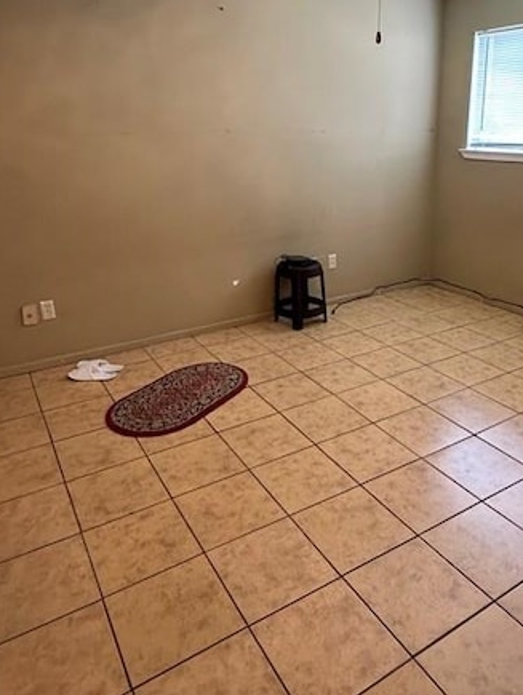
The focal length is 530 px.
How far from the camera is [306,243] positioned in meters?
3.88

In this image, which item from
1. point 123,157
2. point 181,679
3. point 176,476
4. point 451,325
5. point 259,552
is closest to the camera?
point 181,679

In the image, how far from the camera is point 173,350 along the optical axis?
11.5 ft

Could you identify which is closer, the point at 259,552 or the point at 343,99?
the point at 259,552

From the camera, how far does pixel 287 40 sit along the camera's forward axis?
10.7ft

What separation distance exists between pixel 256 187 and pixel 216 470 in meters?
2.00

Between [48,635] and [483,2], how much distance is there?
440 cm

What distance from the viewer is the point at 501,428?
255cm

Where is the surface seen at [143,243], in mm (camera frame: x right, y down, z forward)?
(-723, -682, 3339)

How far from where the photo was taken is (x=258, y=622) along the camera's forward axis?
1711mm

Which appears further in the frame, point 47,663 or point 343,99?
point 343,99

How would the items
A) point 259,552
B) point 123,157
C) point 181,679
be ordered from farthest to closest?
point 123,157 → point 259,552 → point 181,679

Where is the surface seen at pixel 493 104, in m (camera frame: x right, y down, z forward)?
(1.80, -1.89, 3.70)

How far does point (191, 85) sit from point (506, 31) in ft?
7.66

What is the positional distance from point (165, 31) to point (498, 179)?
2.57 m

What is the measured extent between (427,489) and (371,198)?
101 inches

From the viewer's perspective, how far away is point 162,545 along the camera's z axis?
202 centimetres

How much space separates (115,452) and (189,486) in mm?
438

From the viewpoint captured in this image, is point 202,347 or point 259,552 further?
point 202,347

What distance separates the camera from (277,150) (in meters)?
3.52

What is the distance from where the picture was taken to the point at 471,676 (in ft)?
4.98

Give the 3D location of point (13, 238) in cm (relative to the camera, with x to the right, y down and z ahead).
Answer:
(-134, -63, 299)

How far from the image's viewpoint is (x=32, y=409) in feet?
9.55
